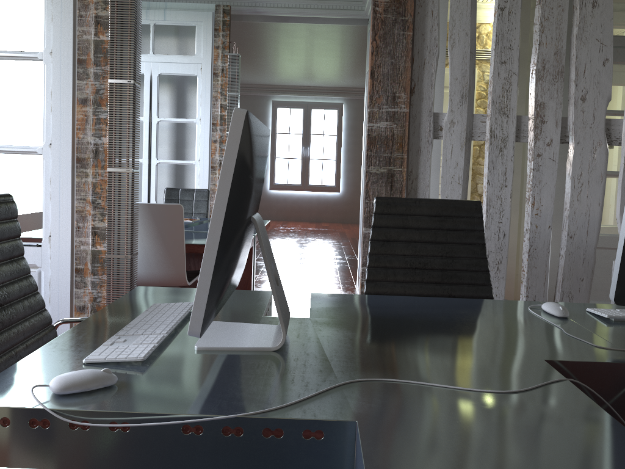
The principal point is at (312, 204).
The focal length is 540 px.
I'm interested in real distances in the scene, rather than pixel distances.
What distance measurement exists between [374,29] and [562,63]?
0.84 metres

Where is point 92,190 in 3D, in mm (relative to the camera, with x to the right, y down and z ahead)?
(-1010, -62, 2481)

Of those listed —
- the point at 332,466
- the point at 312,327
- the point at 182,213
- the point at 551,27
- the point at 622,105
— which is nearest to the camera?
the point at 332,466

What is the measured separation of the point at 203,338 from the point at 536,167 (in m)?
1.80

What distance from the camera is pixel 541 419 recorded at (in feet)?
2.78

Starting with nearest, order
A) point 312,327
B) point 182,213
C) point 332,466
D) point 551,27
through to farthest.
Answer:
point 332,466 < point 312,327 < point 551,27 < point 182,213

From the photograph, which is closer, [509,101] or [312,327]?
[312,327]

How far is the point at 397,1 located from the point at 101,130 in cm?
144

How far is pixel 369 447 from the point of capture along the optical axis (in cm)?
74

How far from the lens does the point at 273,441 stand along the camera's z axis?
824 millimetres

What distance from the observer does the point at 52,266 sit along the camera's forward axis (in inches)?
99.0

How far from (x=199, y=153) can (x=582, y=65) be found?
3989 mm

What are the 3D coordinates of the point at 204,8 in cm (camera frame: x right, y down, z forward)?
(-110, -200, 553)

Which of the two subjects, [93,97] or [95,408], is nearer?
[95,408]

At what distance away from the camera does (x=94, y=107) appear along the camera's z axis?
8.07 feet

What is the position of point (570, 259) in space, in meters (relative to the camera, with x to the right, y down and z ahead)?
(1.16, 0.25, 2.43)

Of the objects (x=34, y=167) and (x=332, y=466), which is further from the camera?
(x=34, y=167)

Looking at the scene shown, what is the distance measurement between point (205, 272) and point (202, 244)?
91.5 inches

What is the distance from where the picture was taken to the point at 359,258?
231 inches

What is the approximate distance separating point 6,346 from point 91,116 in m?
1.42

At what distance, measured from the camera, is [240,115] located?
94cm

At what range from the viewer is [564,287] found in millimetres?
2434

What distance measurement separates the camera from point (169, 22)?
5519 mm
